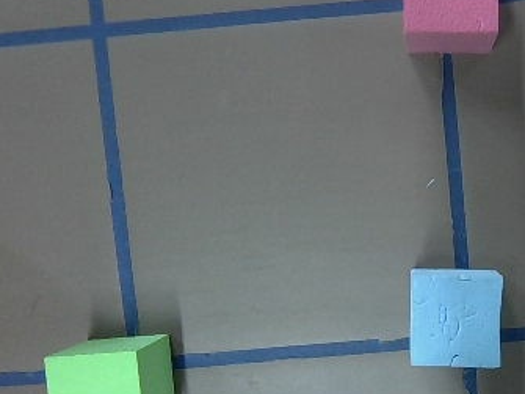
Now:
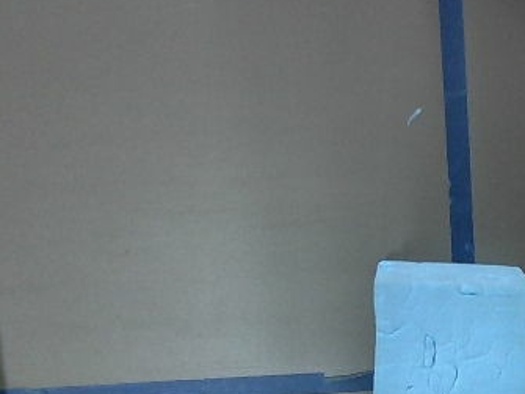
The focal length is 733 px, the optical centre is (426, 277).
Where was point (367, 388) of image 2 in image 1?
[405, 347]
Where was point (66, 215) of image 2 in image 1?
[217, 241]
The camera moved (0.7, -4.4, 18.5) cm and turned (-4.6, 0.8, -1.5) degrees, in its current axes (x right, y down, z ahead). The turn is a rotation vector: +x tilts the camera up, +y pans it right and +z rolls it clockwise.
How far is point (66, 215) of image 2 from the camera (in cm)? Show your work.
Match in image 1: (217, 241)
Lens distortion: small
Corrected for the turn = (217, 241) rotated by (4.6, -0.8, 1.5) degrees = (206, 176)
Shift in x = 206 - 66 = 140 px
Pixels from centre = 206 - 426 = -220 px
Depth = (focal length * move right - pixels from centre * move ahead) / shift = (733 * 0.7 - (-220) * 18.5) / 140 = (513.1 - (-4070)) / 140 = 4583.1 / 140 = 32.7 cm
